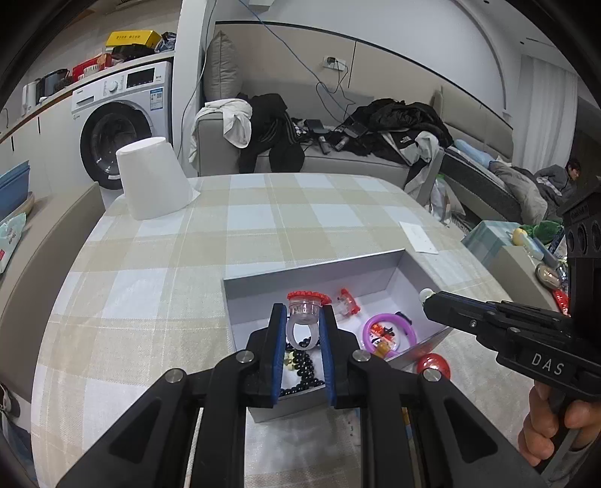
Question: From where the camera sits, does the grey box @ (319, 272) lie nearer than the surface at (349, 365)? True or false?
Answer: false

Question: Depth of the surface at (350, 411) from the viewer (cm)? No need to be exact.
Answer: about 15 centimeters

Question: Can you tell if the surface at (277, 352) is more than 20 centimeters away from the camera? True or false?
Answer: false

